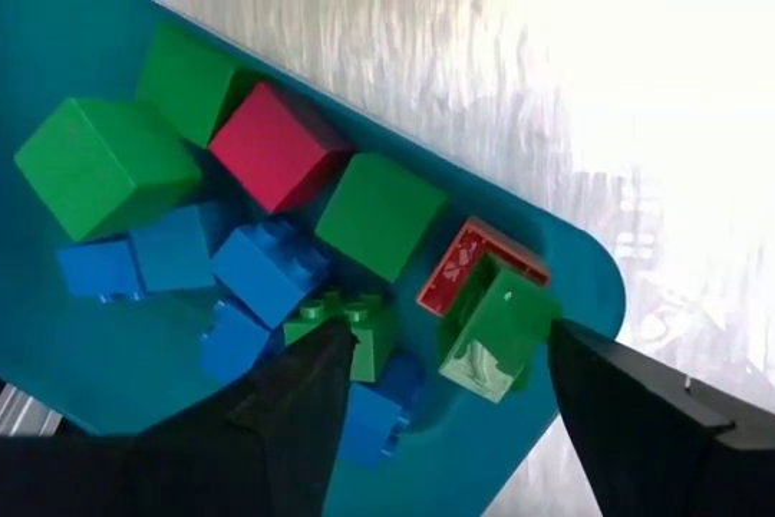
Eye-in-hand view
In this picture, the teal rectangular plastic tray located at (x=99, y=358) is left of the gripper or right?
left

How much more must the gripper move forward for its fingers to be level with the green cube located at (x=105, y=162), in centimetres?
3.2 cm

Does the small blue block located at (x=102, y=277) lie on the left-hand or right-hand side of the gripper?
left

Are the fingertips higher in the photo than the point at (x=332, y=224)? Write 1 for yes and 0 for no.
0

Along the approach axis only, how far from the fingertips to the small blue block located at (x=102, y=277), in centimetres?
6.2 cm

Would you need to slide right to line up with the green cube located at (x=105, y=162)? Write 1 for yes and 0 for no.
0

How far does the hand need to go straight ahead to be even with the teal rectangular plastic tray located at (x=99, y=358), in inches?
2.3 in

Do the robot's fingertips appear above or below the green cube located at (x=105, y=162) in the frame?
below

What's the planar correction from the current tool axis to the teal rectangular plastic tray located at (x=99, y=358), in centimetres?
left 13.2 cm; down 4.3 cm

